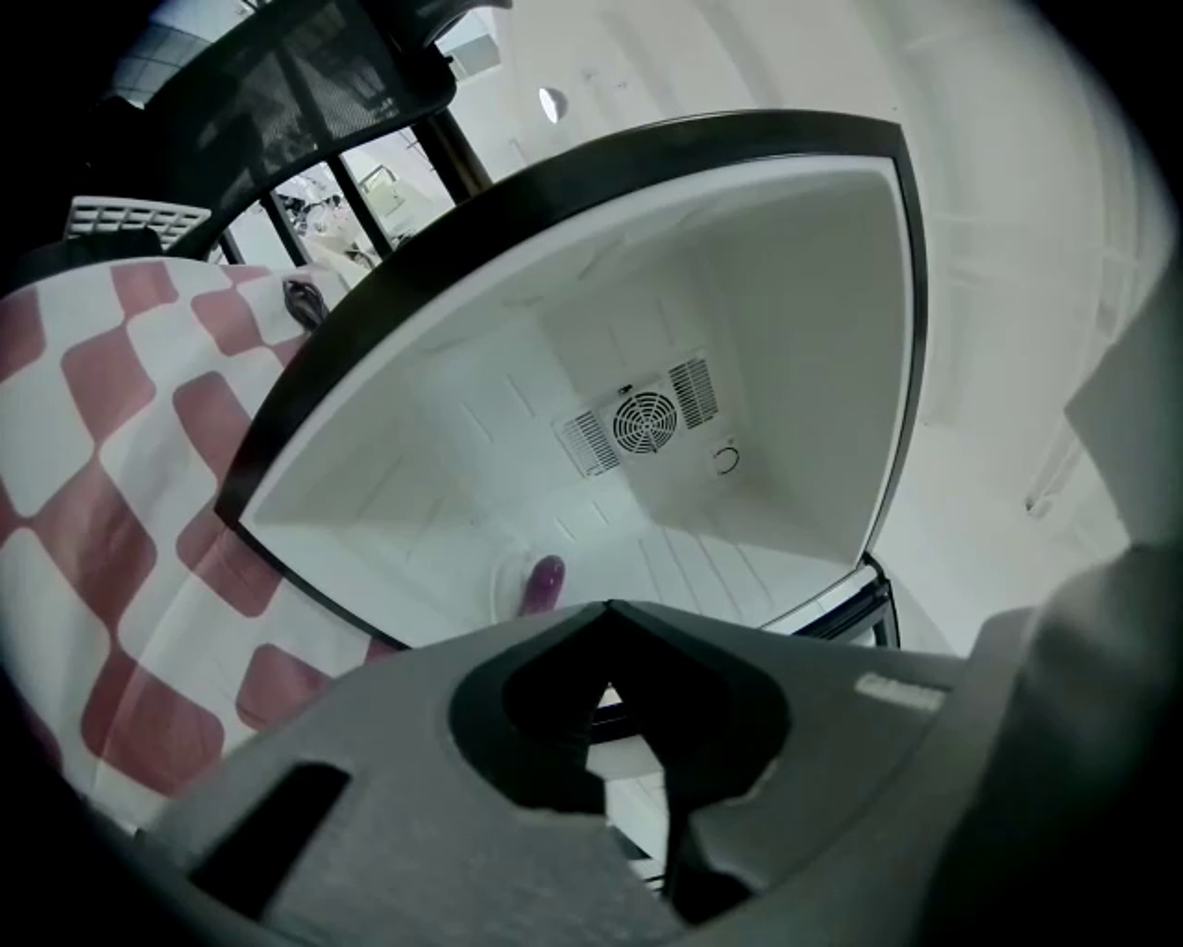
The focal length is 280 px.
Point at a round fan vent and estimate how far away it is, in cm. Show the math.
Location: (644, 424)
Edge pixels: (621, 446), (668, 399)
Apparent size = √((668 - 621)² + (446 - 399)²) = 66 px
Physical size ≈ 8.7 cm
Distance from the camera = focal length × physical size / apparent size = 280 × 8.7 / 66 = 36.9 cm
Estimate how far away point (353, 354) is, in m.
0.081
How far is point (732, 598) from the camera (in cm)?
31.6
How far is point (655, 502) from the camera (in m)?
0.437
